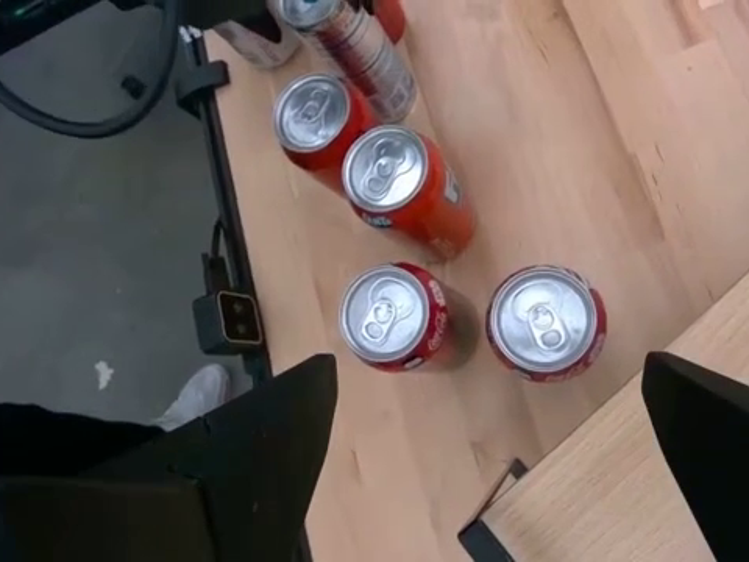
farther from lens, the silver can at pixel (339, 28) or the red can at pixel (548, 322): silver can
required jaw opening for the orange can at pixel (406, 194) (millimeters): 56
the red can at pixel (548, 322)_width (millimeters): 61
